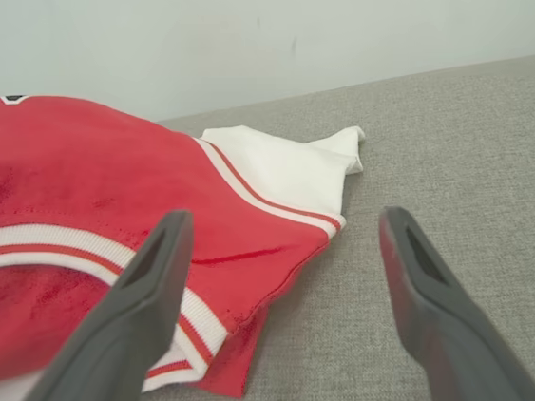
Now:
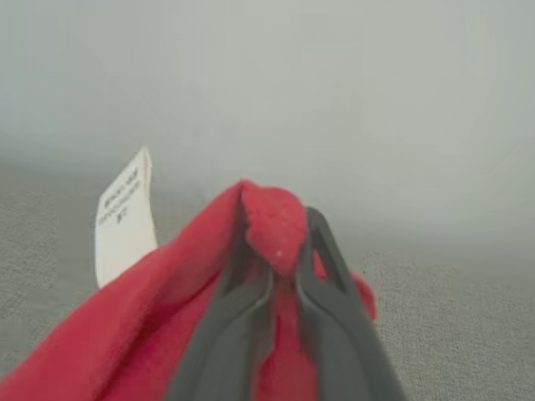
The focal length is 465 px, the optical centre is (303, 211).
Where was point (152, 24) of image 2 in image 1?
out of view
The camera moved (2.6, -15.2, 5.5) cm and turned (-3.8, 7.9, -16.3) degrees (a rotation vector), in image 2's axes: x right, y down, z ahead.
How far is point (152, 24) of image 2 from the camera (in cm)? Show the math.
Match in image 1: out of view, so can't triangulate
Estimated depth ≈ 42.5 cm
